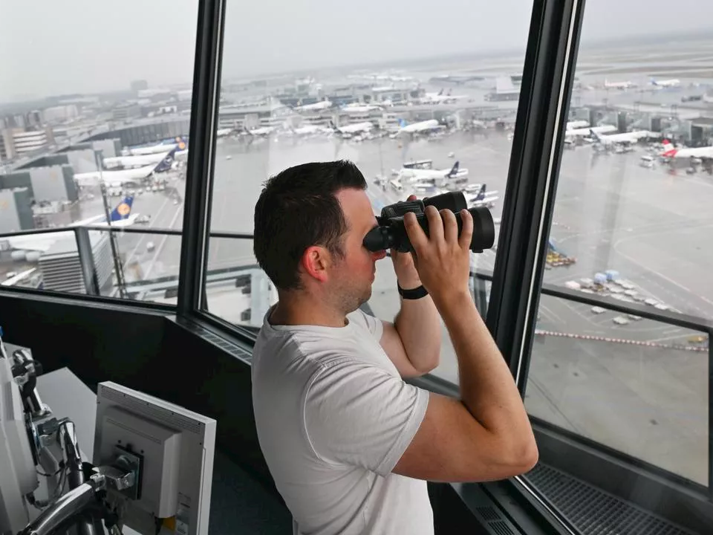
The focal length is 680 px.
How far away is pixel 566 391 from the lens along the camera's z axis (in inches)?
83.5

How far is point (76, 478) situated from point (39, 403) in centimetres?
52

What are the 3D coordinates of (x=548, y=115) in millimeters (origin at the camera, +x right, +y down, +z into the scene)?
(547, -433, 1895)

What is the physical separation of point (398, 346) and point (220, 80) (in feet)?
7.71

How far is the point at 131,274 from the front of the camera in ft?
13.6

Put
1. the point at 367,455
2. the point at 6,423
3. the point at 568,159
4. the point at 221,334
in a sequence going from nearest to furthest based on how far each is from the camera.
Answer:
the point at 367,455 → the point at 6,423 → the point at 568,159 → the point at 221,334

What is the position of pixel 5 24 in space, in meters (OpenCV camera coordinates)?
(-2.16, -1.50, 4.33)

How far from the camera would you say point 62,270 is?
4444mm

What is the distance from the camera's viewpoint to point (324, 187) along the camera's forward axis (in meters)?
1.21

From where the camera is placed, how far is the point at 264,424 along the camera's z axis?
1.17 m

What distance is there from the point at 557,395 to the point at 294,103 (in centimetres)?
186

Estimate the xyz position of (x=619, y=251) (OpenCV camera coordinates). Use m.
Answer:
(0.74, -0.05, 1.87)

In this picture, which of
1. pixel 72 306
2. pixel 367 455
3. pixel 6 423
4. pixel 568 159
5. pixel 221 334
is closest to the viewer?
pixel 367 455

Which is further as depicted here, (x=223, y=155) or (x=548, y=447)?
(x=223, y=155)

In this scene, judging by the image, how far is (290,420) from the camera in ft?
3.58

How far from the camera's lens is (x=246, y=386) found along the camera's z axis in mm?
3145

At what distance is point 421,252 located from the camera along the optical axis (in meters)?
1.13

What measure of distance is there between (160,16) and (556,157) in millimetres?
2490

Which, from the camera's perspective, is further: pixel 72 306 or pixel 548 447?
pixel 72 306

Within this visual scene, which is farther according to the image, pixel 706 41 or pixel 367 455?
pixel 706 41

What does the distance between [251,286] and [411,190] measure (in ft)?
4.20

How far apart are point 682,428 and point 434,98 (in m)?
1.36

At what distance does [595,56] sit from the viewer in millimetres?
1819
